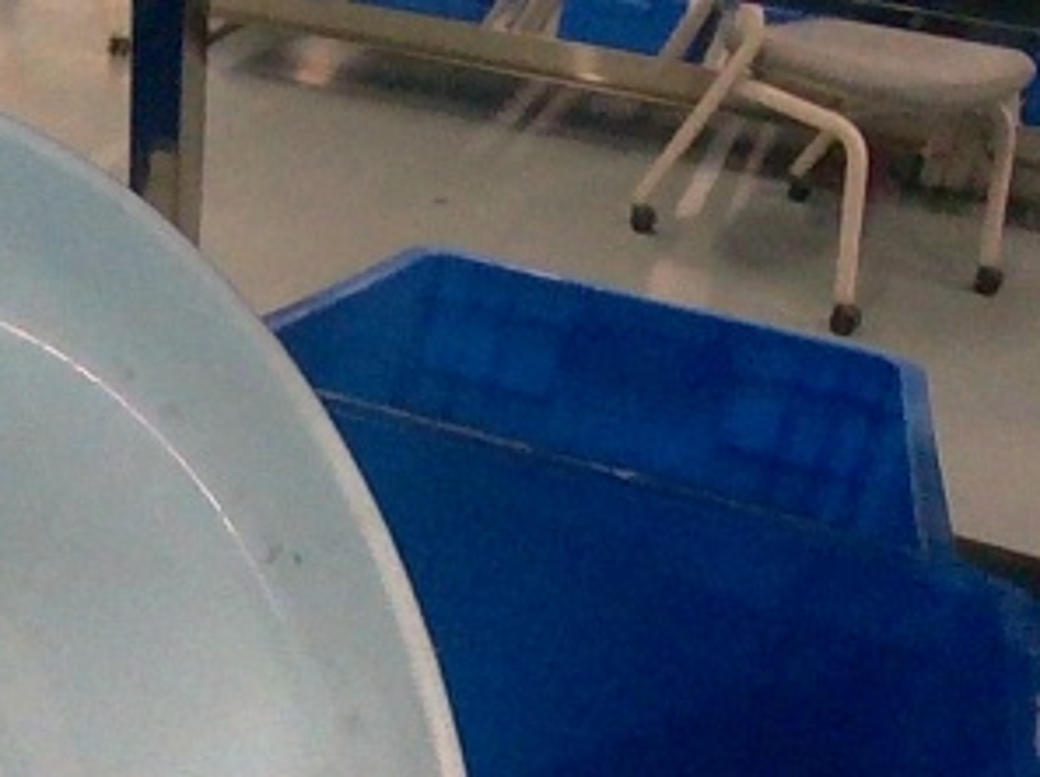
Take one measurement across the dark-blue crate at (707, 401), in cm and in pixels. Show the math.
Physical size ≈ 32.6 cm
Opposite edges: (317, 298), (936, 462)
Size in pixels = √((936 - 317)² + (462 - 298)²) = 640 px
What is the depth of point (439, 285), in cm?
92.3
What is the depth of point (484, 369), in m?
0.94
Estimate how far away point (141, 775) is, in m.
0.12
